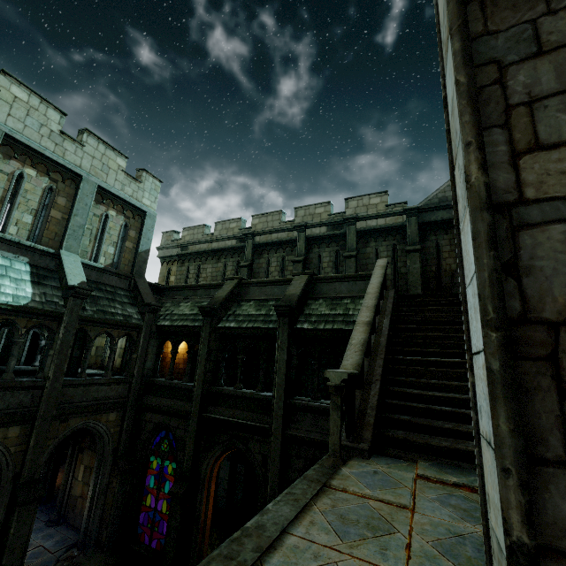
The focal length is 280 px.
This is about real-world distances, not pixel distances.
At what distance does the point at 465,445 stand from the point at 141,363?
12211 mm

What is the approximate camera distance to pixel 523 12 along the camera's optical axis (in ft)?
6.06

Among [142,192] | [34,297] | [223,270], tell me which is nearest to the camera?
[34,297]

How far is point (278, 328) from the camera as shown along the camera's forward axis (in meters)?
10.1

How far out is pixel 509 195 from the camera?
1.60 metres

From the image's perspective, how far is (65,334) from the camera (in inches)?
390

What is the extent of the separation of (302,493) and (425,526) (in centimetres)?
123

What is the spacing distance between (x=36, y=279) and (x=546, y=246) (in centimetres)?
1320

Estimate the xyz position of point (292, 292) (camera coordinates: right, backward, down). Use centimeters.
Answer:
(36, -1090, 36)

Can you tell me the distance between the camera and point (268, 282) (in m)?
12.6

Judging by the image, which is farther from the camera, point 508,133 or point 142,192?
point 142,192

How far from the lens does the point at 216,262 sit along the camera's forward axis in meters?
18.8

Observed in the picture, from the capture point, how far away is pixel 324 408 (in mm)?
8805

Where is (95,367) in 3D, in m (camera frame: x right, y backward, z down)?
(-12.92, -19.55, 5.83)

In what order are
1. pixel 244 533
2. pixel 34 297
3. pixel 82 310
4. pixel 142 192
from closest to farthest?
pixel 244 533
pixel 34 297
pixel 82 310
pixel 142 192

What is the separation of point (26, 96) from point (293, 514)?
598 inches

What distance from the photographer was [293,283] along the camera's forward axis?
451 inches

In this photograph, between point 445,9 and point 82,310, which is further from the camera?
point 82,310

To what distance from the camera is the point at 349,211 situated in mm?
15211

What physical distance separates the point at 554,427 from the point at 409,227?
1357 cm

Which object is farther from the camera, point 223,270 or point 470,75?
point 223,270

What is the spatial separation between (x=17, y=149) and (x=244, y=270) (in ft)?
35.0

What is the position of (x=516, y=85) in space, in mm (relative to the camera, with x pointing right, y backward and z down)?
(1437, -1745, -1219)
